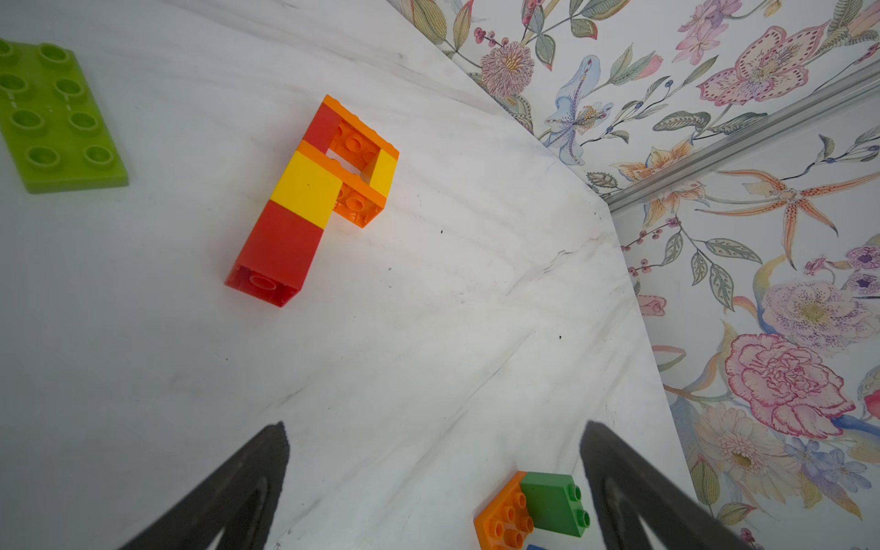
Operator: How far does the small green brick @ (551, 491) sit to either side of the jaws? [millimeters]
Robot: right 83 mm
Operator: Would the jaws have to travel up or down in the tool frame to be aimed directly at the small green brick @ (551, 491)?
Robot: down
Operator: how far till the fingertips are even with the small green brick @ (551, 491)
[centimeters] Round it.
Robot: 7 cm
